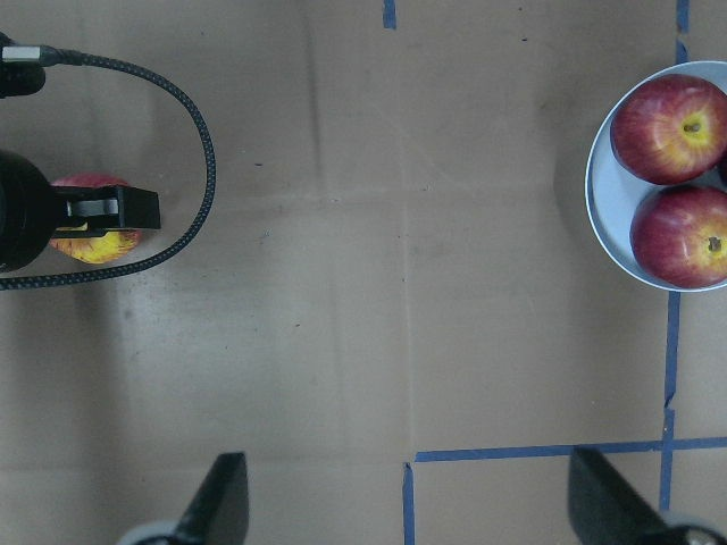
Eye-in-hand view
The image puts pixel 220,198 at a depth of 446 millimetres.
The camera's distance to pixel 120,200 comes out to 316 millimetres.
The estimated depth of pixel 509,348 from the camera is 464 millimetres.
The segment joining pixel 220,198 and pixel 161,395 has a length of 186 millimetres.
